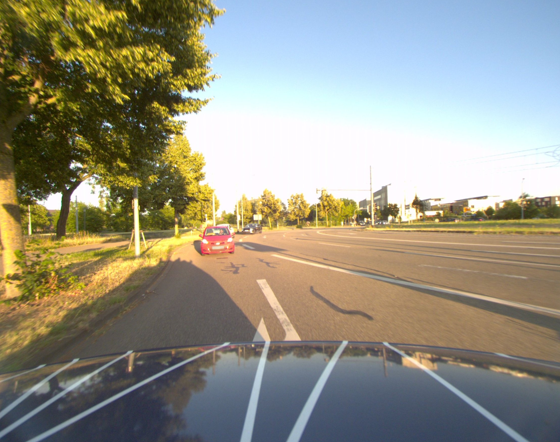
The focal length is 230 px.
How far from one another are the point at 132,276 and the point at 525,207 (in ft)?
289

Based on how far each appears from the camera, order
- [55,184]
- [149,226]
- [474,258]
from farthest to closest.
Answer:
[149,226]
[474,258]
[55,184]

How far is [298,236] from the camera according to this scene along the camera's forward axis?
22.8m

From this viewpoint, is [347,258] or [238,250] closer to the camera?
[347,258]

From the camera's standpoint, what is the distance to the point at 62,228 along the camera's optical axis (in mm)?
20568

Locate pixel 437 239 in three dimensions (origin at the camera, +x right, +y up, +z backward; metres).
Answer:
(9.64, -1.17, -14.69)

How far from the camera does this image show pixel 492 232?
619 inches

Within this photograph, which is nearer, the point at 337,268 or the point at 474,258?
the point at 337,268

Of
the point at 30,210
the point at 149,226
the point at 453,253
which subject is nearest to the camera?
the point at 453,253

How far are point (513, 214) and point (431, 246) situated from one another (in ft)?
250

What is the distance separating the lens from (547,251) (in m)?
9.32

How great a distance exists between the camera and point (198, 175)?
23.5 meters

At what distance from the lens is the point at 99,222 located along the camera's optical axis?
55833mm

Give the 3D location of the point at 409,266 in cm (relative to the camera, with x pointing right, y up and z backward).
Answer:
(414, -147, -762)

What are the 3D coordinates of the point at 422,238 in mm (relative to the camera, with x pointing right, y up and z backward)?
(9285, -1177, -15614)

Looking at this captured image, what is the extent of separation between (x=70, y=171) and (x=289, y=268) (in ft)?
27.8

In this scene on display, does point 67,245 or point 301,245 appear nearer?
point 301,245

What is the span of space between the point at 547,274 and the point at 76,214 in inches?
2890

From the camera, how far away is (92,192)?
22409mm

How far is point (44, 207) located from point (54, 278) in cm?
10334

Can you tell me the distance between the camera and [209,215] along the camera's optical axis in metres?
45.9

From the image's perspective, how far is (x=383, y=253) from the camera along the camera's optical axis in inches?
405

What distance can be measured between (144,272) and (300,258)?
5981 millimetres
